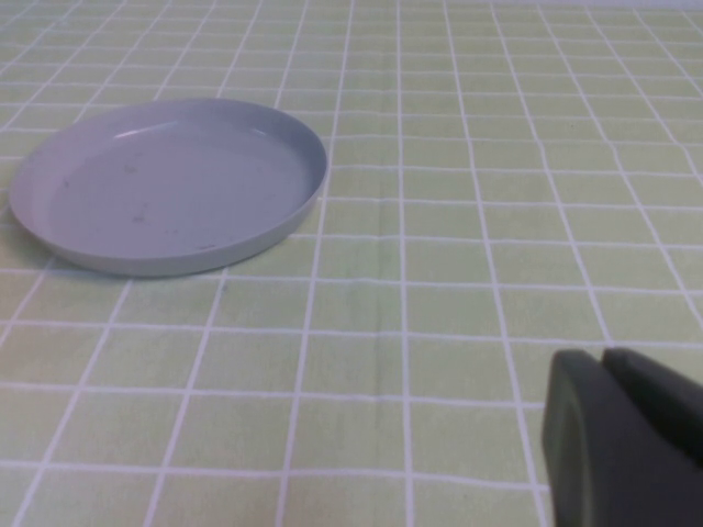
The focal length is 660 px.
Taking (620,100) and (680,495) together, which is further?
(620,100)

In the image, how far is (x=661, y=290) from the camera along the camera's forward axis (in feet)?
1.172

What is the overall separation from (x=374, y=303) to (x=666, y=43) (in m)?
0.477

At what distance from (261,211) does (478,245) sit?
0.428 feet

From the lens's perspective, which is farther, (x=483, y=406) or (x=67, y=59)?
(x=67, y=59)

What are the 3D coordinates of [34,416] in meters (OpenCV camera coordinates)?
(-0.131, 0.062, 0.283)

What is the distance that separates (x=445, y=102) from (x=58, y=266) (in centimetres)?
31.7

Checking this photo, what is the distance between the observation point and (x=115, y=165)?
436 mm

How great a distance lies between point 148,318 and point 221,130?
0.191m

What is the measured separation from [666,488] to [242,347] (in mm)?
255

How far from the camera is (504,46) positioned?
619 mm

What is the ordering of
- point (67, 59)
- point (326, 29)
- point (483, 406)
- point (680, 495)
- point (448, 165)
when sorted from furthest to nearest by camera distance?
point (326, 29), point (67, 59), point (448, 165), point (483, 406), point (680, 495)

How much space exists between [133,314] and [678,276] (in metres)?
0.292

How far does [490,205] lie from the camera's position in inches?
16.38

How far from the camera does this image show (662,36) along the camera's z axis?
65.0 centimetres

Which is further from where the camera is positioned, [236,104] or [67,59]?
[67,59]

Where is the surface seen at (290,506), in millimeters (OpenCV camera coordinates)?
(-20, 90, 253)

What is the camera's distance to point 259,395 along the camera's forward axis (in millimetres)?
294

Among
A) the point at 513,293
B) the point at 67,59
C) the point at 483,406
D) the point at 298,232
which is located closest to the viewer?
the point at 483,406

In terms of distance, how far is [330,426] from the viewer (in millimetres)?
282

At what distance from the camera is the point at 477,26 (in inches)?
25.97

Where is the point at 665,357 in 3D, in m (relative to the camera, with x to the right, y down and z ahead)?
(0.155, 0.042, 0.320)

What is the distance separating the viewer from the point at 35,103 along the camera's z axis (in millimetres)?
515
